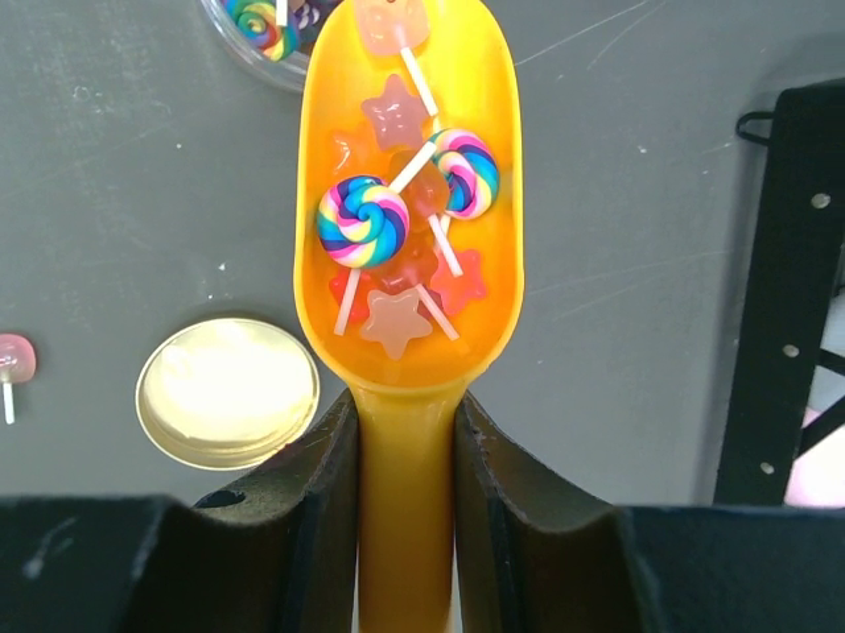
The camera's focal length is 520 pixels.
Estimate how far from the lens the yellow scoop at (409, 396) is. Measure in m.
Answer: 0.116 m.
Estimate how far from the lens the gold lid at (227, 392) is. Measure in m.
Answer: 0.261 m.
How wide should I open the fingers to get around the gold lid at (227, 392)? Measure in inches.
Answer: 3.4 in.
